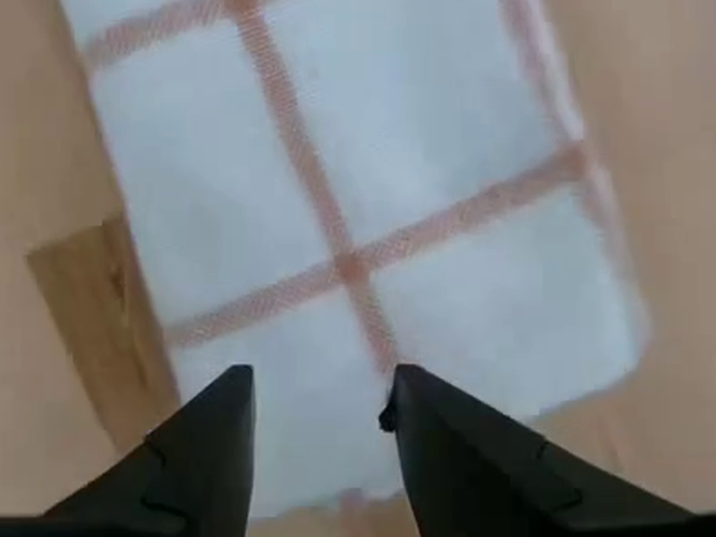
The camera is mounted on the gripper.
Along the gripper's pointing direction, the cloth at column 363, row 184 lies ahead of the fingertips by 4.6 cm.
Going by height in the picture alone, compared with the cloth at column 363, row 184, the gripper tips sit lower.
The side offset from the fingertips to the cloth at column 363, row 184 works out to 1.1 cm to the right.
